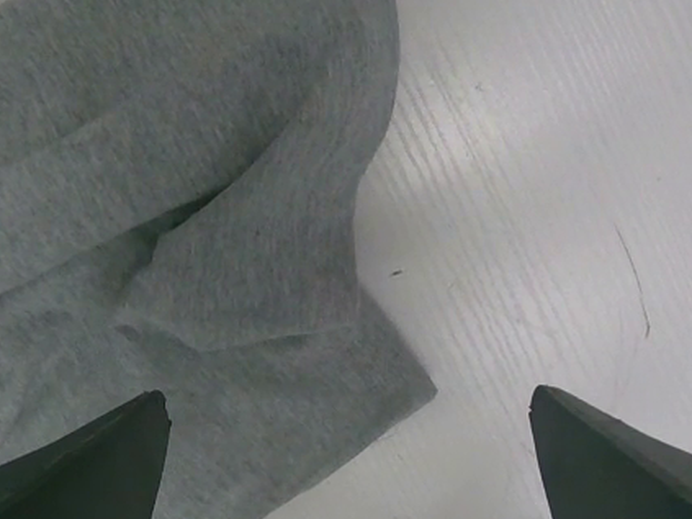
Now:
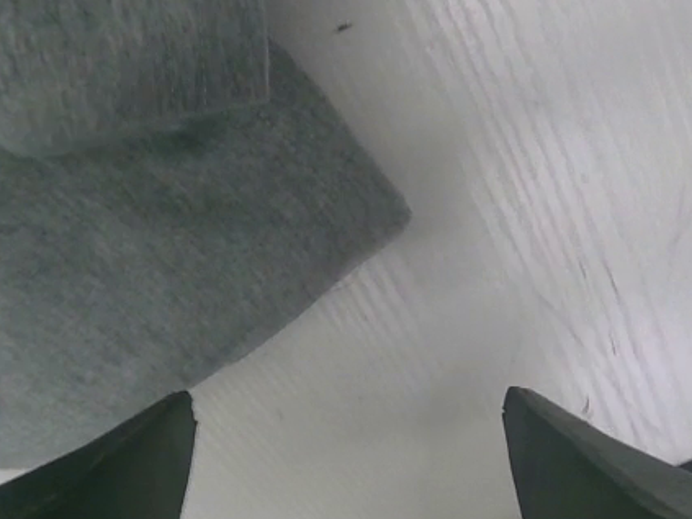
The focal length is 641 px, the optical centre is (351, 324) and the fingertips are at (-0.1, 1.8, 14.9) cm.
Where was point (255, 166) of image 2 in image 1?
[333, 355]
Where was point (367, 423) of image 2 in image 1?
out of view
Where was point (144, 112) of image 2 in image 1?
[283, 330]
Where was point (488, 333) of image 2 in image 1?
[487, 470]
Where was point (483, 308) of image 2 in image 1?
[484, 453]
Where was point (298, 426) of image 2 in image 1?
out of view
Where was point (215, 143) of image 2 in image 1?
[310, 341]
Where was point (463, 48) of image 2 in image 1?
[471, 287]
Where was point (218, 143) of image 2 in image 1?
[312, 341]
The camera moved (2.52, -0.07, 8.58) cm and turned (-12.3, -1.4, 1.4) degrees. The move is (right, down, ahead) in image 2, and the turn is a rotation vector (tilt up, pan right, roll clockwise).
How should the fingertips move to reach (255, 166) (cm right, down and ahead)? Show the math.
Match in image 1: (333, 355)
Lens distortion: small
Without the rotation = (333, 355) rotated by (12.3, 1.4, -1.4) degrees = (348, 217)
Parallax in x = 348 - 255 = 93 px
Pixels from centre = 348 - 351 = -3 px
Depth = (focal length × move right - pixels from centre × move ahead) / parallax = (641 × 2.52 - (-3) × 8.58) / 93 = (1615.32 - (-25.74)) / 93 = 1641.06 / 93 = 17.6 cm
Right of the camera = (x - centre x) × depth / focal length = (255 - 351) × 17.6 / 641 = -2.6 cm
Down from the camera = (y - centre y) × depth / focal length = (166 - 324) × 17.6 / 641 = -4.3 cm
From the fingertips = (right, down, depth) - fingertips = (-2.6, -4.3, 17.6) - (-0.1, 1.8, 14.9) = (-2.5, -6.1, 2.7) cm
Is that point where the fingertips would close? no
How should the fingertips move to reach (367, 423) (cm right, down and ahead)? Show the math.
Match in image 1: out of view, so can't triangulate
Estimated depth ≈ 21.5 cm
Right of the camera = (x - centre x) × depth / focal length = (367 - 351) × 21.5 / 641 = 0.5 cm
Down from the camera = (y - centre y) × depth / focal length = (423 - 324) × 21.5 / 641 = 3.3 cm
From the fingertips = (right, down, depth) - fingertips = (0.5, 3.3, 21.5) - (-0.1, 1.8, 14.9) = (0.6, 1.5, 6.6) cm
Is that point where the fingertips would close? no
